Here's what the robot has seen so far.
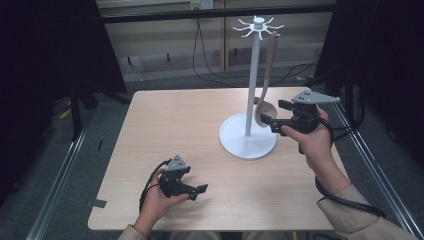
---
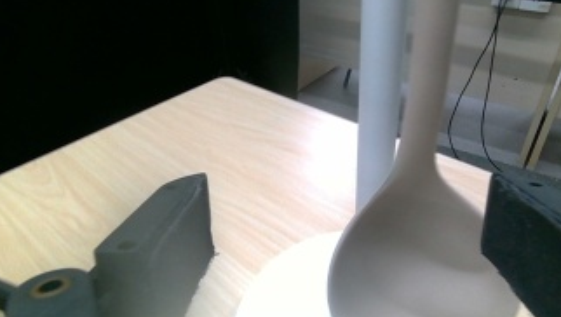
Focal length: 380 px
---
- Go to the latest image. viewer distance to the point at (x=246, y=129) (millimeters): 571
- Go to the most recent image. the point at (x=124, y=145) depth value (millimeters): 569
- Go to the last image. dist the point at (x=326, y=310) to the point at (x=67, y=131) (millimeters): 1217
